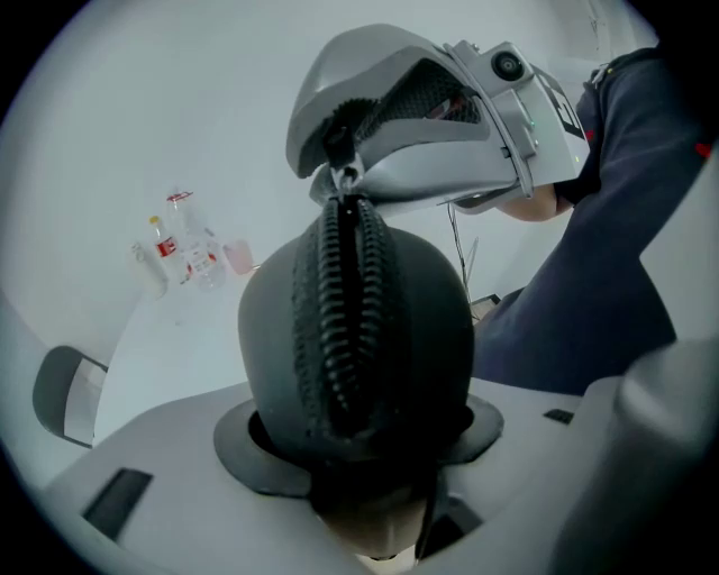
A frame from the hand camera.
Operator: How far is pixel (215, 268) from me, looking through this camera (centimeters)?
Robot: 42 cm
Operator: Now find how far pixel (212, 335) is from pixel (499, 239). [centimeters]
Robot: 138 cm
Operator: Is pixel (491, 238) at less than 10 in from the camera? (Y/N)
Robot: N
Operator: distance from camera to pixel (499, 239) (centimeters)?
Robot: 73 cm
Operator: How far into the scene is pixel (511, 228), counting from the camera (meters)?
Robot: 0.71 m
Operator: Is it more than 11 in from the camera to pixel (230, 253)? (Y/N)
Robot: Y
